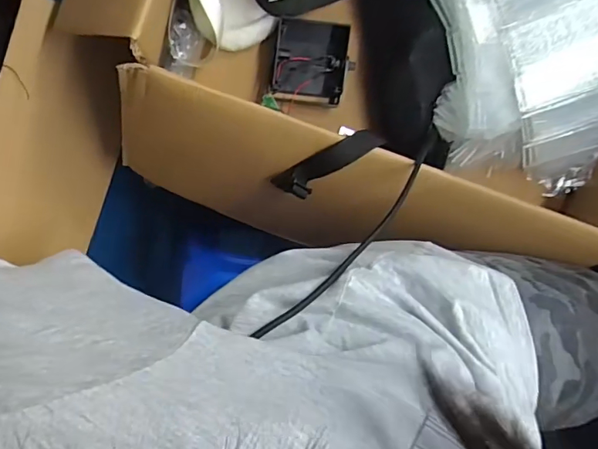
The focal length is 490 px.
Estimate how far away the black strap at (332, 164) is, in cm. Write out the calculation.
Edge pixels: (282, 191), (379, 136)
Real span ≈ 11.7 cm
Apparent span = √((379 - 282)² + (191 - 136)²) = 112 px
Distance from the camera = focal length · real span / apparent span = 490 · 11.7 / 112 = 51.2 cm
